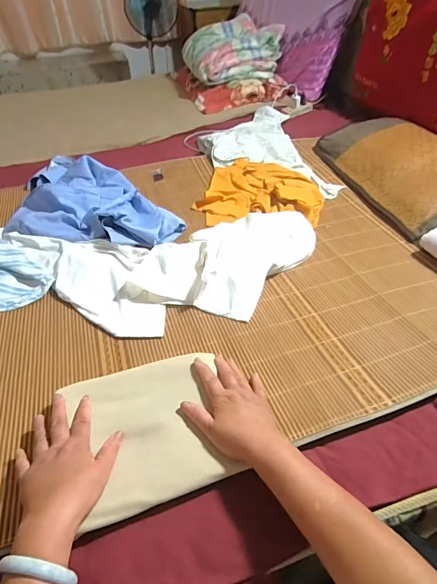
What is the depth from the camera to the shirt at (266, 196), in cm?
104.6
